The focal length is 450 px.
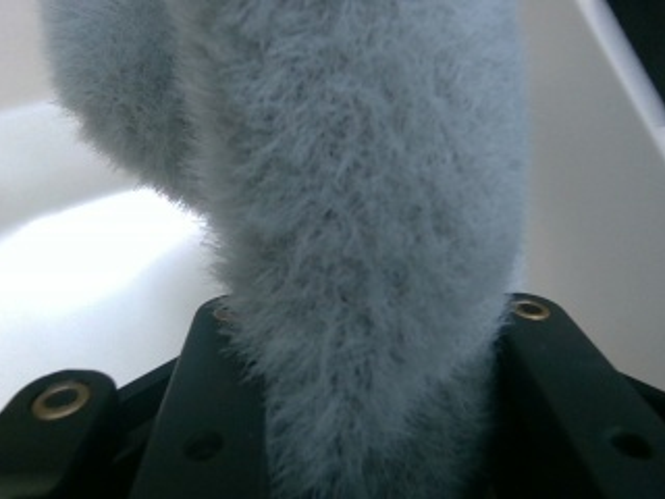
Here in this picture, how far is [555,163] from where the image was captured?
0.278 metres

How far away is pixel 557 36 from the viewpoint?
0.302 meters

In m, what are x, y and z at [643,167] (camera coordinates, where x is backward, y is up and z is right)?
(-0.293, 0.053, 0.201)

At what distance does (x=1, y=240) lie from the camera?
0.639ft

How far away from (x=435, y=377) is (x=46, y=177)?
208mm

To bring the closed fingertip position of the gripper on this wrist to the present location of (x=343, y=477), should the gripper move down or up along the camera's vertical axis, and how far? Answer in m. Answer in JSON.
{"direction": "down", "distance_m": 0.030}

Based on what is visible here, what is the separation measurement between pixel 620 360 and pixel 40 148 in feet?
1.059

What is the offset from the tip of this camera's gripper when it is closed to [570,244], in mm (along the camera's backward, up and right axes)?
(-155, 5, 132)

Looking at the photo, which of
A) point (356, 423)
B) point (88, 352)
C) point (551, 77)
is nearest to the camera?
point (356, 423)

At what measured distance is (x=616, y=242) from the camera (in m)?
0.275

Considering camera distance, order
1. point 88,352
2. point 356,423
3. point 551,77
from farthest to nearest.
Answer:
1. point 551,77
2. point 88,352
3. point 356,423

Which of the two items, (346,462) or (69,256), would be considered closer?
(346,462)

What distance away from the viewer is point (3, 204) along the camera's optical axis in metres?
0.198

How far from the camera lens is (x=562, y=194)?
0.274m

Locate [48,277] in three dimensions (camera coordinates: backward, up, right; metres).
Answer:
(-0.196, -0.012, -0.125)

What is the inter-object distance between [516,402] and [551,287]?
21.2 cm

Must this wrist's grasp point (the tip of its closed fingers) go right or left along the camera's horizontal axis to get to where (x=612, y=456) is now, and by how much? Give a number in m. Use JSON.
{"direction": "right", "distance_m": 0.023}

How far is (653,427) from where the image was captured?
0.178 feet

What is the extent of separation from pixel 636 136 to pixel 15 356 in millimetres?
371

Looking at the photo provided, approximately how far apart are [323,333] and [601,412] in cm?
3.6

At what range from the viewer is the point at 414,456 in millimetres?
66

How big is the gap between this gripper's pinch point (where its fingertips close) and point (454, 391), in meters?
0.049

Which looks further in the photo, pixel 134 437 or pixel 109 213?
pixel 109 213

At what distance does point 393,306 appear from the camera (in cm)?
6.2

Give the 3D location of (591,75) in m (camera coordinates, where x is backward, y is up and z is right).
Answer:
(-0.300, 0.115, 0.172)

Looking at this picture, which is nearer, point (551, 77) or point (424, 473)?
point (424, 473)

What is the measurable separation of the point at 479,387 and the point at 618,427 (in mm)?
20
